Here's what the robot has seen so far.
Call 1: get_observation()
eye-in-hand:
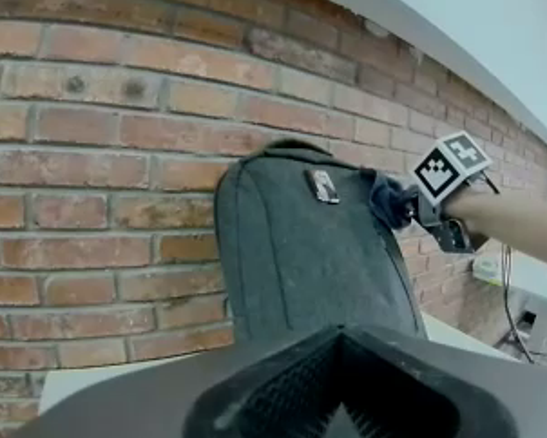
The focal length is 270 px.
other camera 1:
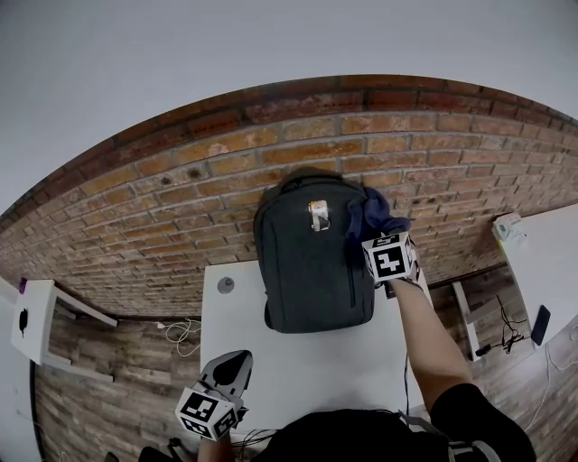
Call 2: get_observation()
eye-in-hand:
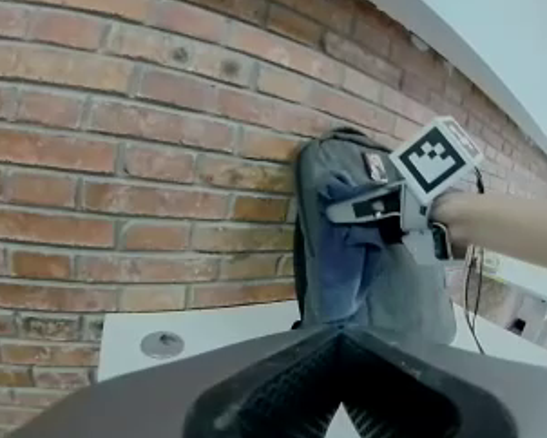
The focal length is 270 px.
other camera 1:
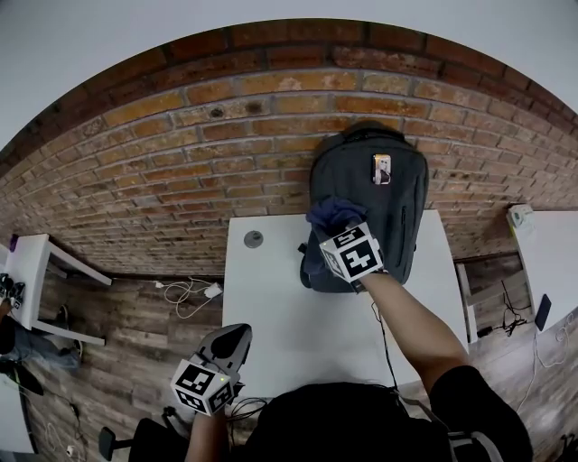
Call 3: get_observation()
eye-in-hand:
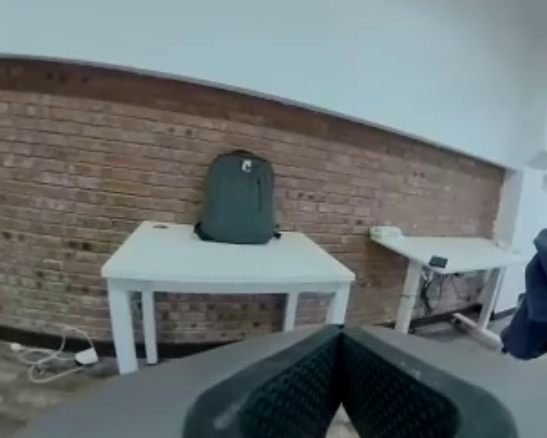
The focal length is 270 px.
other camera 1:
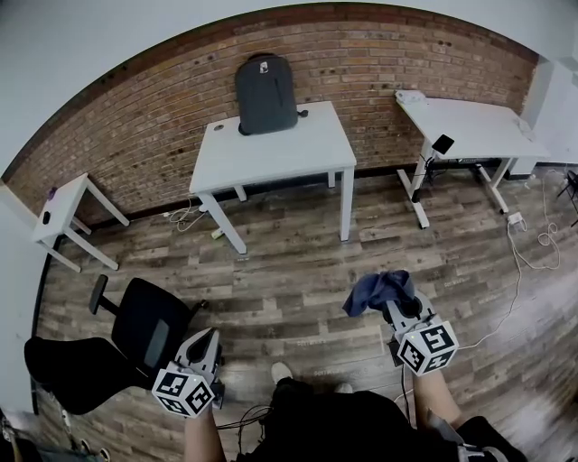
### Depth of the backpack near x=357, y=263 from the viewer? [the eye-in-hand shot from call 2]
34 cm

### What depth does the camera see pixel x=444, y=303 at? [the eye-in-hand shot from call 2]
38 cm

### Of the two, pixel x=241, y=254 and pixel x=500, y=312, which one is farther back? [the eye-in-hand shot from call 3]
pixel x=500, y=312

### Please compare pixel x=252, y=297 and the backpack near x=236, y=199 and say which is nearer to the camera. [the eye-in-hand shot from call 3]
the backpack near x=236, y=199

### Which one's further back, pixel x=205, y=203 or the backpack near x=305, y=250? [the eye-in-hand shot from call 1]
pixel x=205, y=203

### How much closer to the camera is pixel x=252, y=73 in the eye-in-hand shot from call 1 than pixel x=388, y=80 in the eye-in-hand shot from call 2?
13 cm

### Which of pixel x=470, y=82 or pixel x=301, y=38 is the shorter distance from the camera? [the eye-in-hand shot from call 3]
pixel x=301, y=38

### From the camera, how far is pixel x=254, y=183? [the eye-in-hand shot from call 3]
118 cm

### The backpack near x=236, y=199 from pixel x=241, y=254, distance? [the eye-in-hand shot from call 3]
23 cm

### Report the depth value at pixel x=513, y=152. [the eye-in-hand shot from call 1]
92 cm

